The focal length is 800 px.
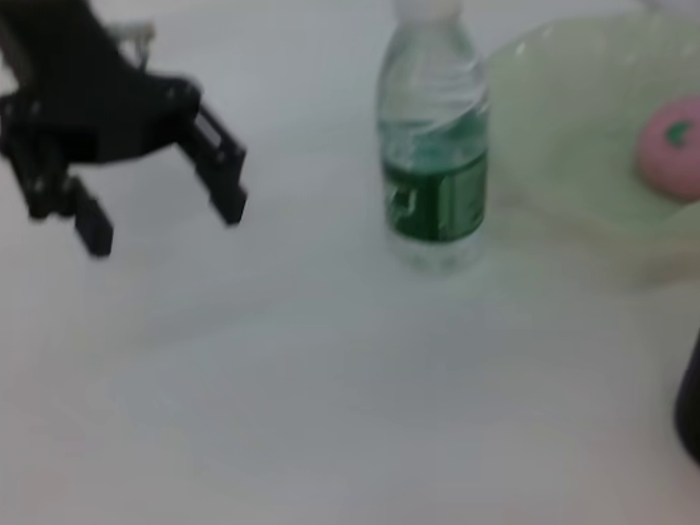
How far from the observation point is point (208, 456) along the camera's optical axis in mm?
395

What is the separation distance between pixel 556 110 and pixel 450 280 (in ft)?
0.524

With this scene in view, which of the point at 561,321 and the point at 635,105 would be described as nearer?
the point at 561,321

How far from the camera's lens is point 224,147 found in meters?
0.397

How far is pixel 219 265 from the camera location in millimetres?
487

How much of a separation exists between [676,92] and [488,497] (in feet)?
1.025

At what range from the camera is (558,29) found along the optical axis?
1.819 ft

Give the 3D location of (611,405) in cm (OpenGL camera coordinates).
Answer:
(13.0, -7.1, -40.0)

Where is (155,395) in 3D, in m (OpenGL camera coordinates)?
(-0.102, -0.070, -0.423)

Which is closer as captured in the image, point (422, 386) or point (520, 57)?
point (422, 386)

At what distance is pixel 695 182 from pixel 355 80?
10.67 inches

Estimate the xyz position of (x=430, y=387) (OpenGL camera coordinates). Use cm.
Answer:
(4.1, -6.5, -41.4)

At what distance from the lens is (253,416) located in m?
0.409

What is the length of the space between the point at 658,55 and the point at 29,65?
39.5cm

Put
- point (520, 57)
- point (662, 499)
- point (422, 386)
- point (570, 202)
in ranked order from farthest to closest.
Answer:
point (520, 57) → point (570, 202) → point (422, 386) → point (662, 499)

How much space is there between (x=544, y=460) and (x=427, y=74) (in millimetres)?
191

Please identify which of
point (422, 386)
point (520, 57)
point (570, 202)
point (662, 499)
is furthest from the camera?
point (520, 57)

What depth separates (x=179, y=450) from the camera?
0.398 m

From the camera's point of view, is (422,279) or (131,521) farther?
(422,279)

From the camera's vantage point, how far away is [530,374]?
41.5 cm

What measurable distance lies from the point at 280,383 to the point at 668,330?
208 mm

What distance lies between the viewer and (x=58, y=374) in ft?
1.438

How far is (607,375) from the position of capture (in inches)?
16.21
